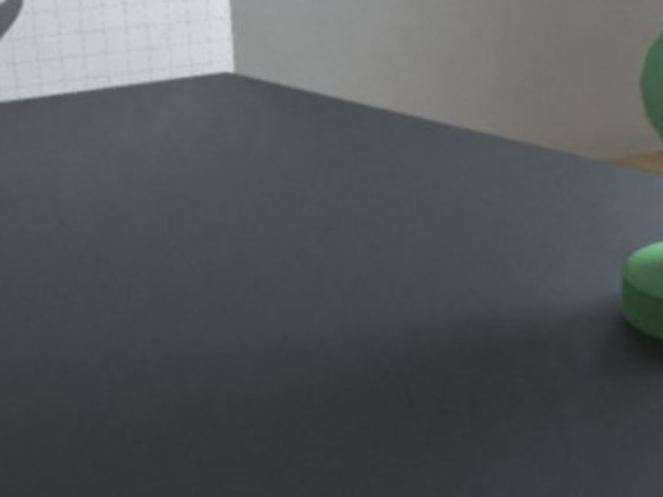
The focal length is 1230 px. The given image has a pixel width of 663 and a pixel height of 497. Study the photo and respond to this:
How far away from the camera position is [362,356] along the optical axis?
784mm

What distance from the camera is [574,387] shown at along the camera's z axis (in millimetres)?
719

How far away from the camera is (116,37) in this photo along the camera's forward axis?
1.740m

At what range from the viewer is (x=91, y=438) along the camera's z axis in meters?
0.698

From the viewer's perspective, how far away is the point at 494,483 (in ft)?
2.026

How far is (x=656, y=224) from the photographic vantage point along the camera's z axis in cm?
101.8
